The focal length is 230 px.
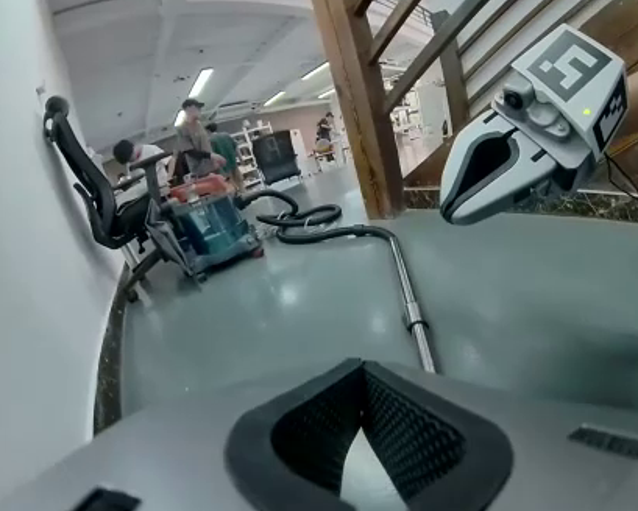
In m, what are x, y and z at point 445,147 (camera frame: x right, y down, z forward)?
(0.522, -0.465, 0.845)

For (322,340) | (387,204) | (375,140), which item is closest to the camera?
(322,340)

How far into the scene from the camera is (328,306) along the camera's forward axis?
2.187ft

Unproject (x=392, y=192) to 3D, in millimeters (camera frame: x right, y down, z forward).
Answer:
(342, -302, 1053)

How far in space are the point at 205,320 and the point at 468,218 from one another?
34.26 inches

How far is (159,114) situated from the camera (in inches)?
174.48

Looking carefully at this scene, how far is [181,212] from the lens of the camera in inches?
41.29

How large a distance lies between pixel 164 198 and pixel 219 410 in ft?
3.794

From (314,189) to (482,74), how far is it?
77.26 inches

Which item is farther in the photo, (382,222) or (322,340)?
(382,222)

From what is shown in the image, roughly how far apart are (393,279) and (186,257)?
0.998 metres

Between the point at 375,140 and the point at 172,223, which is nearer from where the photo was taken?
the point at 375,140

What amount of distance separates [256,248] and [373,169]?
2.249 ft

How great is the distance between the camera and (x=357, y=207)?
4.649 ft

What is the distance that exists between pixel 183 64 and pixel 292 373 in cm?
497.4

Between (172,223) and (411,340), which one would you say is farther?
(172,223)

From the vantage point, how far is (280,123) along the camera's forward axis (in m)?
5.695

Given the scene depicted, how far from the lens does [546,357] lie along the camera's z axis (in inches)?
11.21

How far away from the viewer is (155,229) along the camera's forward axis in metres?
0.959

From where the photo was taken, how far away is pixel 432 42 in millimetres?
581

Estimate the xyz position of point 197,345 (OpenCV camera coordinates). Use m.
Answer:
(-0.384, 0.277, 0.690)

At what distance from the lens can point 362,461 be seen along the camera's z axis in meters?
0.287

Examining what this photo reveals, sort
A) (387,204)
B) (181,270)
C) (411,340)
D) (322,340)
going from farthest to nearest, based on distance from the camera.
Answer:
1. (181,270)
2. (387,204)
3. (322,340)
4. (411,340)
